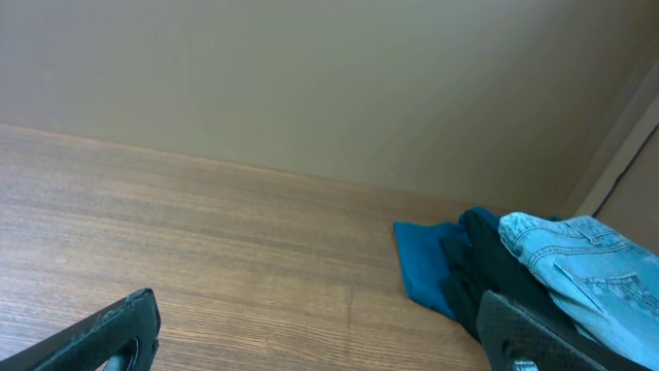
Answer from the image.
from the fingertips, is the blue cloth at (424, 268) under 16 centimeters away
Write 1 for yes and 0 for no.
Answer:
0
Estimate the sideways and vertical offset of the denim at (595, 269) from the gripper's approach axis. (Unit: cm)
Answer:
31.6 centimeters to the right, then 18.2 centimeters down.
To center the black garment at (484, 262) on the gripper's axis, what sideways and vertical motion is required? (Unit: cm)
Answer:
18.1 centimeters to the right, then 17.0 centimeters down.
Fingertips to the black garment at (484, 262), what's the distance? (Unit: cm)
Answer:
About 34.7 centimeters.
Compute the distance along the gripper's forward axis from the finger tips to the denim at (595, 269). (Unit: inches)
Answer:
About 9.6 inches.
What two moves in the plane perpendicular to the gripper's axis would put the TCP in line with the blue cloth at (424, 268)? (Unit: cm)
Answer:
12.3 centimeters to the right, then 20.1 centimeters down.
